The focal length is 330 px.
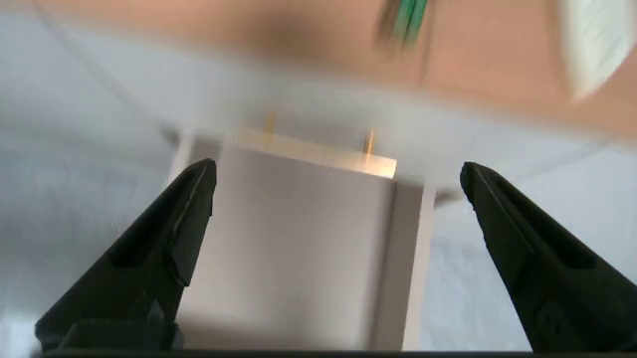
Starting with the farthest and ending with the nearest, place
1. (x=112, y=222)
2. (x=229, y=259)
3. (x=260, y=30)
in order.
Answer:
(x=112, y=222) → (x=229, y=259) → (x=260, y=30)

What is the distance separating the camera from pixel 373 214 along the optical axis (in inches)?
22.16

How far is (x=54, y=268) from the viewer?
2.824ft

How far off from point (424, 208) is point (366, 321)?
22.6 centimetres

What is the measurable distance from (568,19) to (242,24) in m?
0.189

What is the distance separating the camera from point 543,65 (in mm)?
188

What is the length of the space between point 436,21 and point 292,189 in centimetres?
40.3

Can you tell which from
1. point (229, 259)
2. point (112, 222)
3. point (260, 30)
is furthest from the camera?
point (112, 222)

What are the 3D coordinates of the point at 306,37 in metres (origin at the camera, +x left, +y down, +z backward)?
(0.006, -0.079, -0.183)

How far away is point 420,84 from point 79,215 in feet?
3.355

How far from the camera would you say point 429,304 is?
0.895m

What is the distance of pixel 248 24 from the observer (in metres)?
0.182

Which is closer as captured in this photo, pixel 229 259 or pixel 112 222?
pixel 229 259

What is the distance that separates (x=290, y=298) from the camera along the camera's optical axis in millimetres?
538

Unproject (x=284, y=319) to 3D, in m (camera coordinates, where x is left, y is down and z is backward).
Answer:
(0.053, 0.231, -0.531)

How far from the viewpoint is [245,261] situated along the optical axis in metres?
0.547

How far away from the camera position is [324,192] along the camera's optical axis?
56.4 centimetres

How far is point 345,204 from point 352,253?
8.3cm

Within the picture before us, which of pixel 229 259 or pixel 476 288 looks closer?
pixel 229 259

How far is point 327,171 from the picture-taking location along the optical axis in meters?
0.567

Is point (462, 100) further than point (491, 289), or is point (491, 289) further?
point (491, 289)

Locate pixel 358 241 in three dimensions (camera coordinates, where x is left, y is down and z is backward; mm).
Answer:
(-72, 107, -558)

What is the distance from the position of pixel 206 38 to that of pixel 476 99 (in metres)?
0.153
